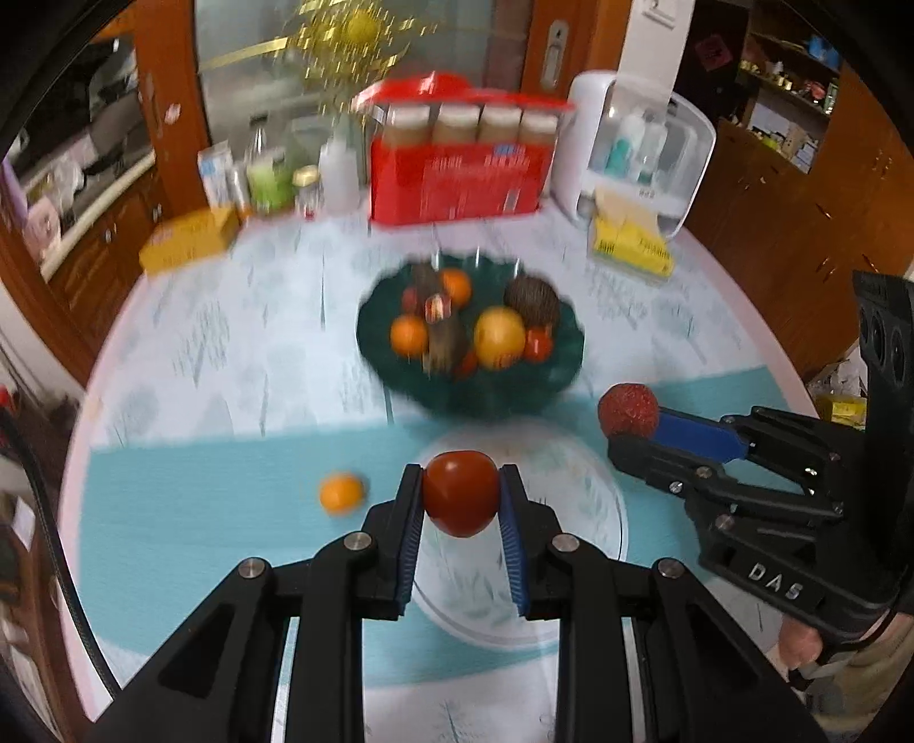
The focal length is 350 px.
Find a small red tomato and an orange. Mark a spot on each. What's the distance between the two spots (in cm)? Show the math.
Small red tomato: pixel (461, 488), depth: about 10.8 cm
Orange: pixel (407, 331), depth: about 32.8 cm
Offset across the image: about 9.7 cm
Depth offset = 32.8 - 10.8 = 22.0 cm
Total distance = sqrt(offset across the image^2 + depth offset^2) = sqrt(9.7^2 + 22.0^2) = 24.0 cm
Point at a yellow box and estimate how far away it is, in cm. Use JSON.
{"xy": [204, 233], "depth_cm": 41.4}
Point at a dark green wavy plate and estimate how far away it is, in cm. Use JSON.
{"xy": [525, 388], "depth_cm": 34.0}
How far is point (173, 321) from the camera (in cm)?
36.7
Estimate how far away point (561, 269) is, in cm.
46.9
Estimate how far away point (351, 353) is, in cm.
35.7
